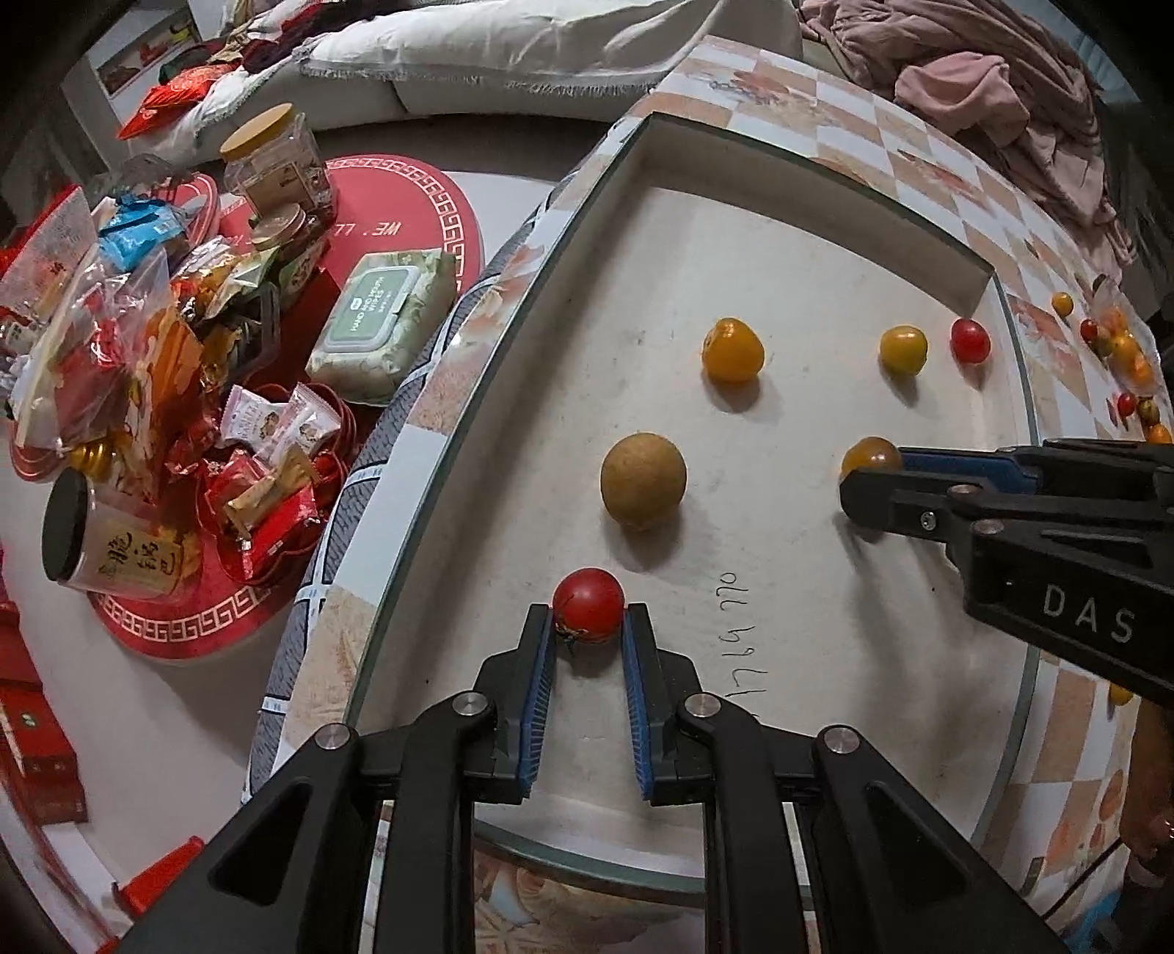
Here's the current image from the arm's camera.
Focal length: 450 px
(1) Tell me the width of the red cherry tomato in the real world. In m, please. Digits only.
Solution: 0.019
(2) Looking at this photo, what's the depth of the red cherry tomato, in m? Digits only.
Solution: 0.114
